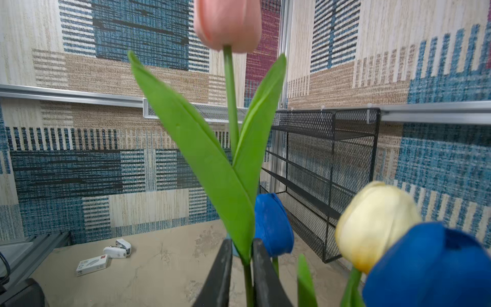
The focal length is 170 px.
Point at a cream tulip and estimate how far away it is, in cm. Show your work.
Position in the image: (381, 214)
Edges: (341, 253), (405, 191)
Size in pixels = sqrt((405 - 341)^2 + (253 - 191)^2) = 89 px
True size ≈ 4.2 cm
Distance from the camera = focal length * true size / size in pixels = 170 * 4.2 / 89 = 8.0 cm
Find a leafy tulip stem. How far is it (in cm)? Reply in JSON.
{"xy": [227, 49], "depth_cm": 8.8}
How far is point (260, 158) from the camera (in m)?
0.09
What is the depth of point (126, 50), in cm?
52.1
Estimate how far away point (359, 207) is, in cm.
8.7
